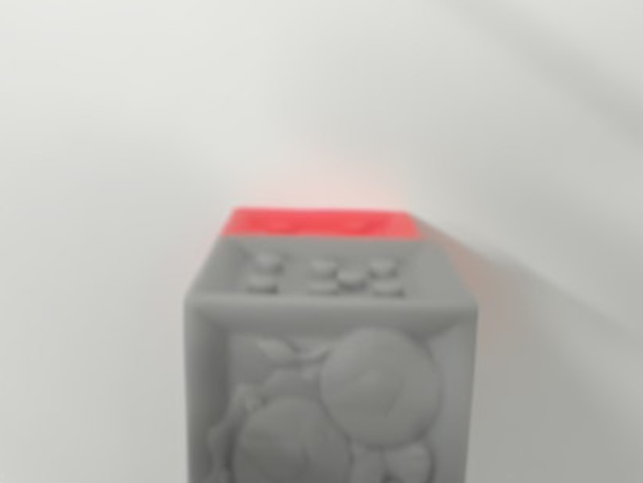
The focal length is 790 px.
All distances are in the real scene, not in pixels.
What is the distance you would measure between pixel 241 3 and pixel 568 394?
0.516 feet

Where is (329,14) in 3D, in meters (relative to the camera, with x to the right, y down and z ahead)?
(0.002, -0.064, 0.232)

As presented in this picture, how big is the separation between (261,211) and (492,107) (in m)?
0.075

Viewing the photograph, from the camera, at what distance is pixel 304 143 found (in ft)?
0.785

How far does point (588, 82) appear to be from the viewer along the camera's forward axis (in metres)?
0.235

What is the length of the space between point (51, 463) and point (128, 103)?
12.1cm

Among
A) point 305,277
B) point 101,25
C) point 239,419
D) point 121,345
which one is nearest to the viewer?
point 239,419

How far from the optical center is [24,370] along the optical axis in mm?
255

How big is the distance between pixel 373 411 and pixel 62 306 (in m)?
0.143

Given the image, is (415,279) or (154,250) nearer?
(415,279)

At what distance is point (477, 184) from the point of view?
0.241m

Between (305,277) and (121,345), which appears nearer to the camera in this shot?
(305,277)

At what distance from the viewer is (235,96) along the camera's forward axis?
0.236m

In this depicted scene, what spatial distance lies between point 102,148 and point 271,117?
5.1 centimetres

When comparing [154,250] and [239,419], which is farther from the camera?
[154,250]

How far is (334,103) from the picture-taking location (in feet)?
0.776

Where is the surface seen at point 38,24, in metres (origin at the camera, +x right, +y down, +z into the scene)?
(-0.080, -0.061, 0.233)

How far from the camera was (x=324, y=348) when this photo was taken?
0.461ft

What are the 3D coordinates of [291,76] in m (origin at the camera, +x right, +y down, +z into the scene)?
(-0.009, -0.048, 0.235)

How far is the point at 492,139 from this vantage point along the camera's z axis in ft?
0.782

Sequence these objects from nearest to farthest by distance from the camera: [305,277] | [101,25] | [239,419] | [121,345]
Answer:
[239,419] → [305,277] → [101,25] → [121,345]

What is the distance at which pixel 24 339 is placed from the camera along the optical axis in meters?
0.253
